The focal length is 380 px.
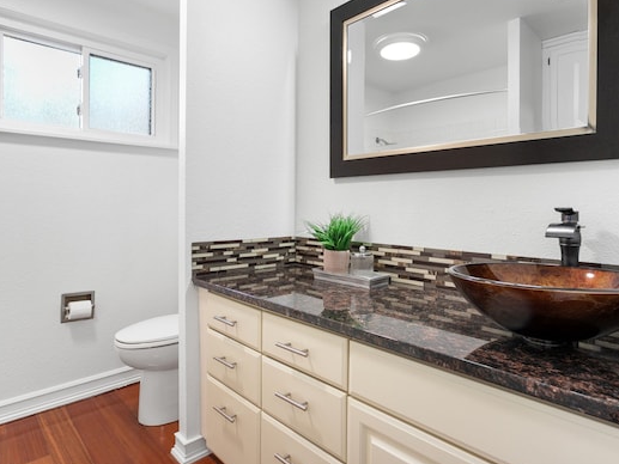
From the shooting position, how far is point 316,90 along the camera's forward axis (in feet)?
6.32

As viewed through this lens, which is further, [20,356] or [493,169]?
[20,356]

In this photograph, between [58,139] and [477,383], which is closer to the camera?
[477,383]

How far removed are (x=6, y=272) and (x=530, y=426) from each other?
2.43 meters

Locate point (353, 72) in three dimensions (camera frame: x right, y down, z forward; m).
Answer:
(0.20, -0.73, 1.72)

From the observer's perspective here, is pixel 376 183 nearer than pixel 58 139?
Yes

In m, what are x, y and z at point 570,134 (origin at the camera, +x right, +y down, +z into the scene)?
(0.76, -0.29, 1.10)

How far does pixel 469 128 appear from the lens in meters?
1.33

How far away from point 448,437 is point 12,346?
228 centimetres

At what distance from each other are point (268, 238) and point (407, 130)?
0.87 m

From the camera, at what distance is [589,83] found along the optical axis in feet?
3.47

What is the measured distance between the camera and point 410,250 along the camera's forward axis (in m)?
1.51

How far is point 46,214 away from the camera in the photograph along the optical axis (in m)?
2.13

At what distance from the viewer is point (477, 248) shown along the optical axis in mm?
1327

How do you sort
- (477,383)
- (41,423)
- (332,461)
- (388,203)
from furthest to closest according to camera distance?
(41,423)
(388,203)
(332,461)
(477,383)

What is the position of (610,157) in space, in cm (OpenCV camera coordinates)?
(83, -21, 103)

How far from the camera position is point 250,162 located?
1.86 meters

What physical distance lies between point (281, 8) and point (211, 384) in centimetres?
187

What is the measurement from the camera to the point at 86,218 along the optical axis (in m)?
2.27

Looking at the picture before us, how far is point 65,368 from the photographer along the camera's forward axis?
87.3 inches

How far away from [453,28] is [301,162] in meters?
0.94

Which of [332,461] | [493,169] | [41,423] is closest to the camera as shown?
[332,461]

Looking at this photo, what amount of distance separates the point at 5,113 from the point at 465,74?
7.66 ft
